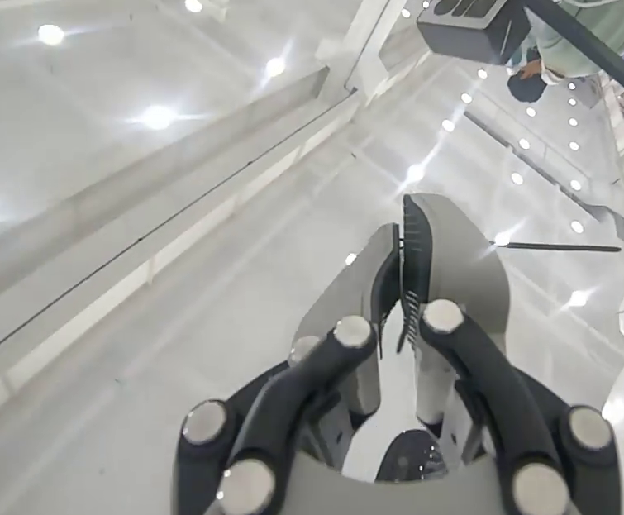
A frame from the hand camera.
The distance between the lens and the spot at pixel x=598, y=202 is 5.77 metres.
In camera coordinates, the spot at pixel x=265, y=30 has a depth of 5.48 metres.
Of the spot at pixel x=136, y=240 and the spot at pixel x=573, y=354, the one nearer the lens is the spot at pixel x=573, y=354.
